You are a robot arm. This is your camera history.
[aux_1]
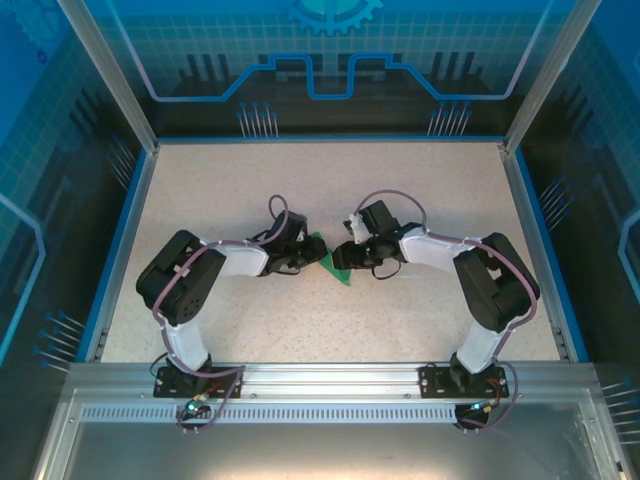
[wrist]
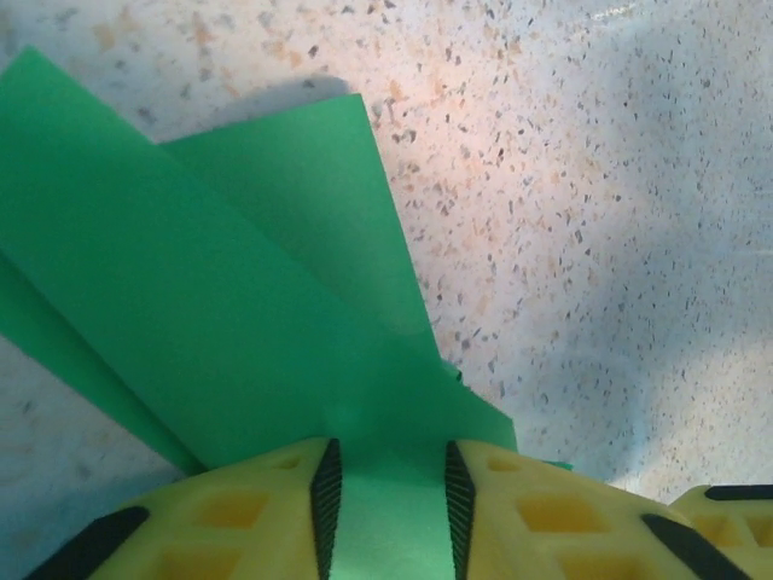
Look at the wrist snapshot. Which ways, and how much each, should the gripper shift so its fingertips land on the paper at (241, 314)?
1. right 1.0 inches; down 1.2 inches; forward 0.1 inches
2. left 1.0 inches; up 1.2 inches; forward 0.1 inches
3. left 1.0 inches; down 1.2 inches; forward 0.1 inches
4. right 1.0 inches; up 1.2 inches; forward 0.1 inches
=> 2. left 1.0 inches; up 1.2 inches; forward 0.1 inches
